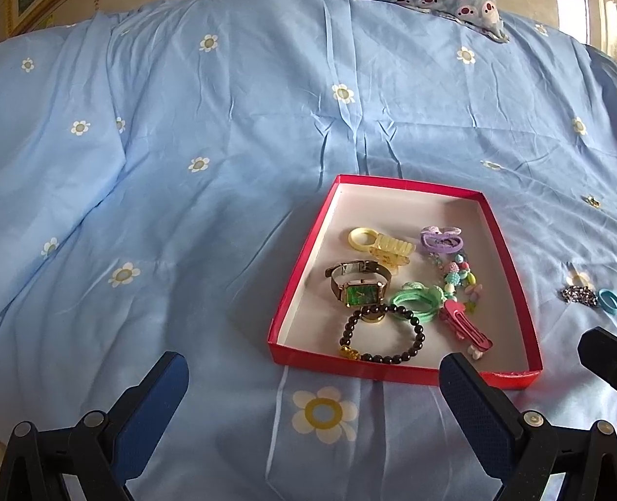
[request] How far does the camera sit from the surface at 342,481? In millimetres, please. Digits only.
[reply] 146
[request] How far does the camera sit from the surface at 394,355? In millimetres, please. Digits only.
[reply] 218
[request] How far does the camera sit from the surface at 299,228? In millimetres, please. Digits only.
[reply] 360
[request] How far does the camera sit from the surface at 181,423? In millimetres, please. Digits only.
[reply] 187
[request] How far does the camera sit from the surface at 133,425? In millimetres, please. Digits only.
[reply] 61
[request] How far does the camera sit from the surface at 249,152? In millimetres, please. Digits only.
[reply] 579
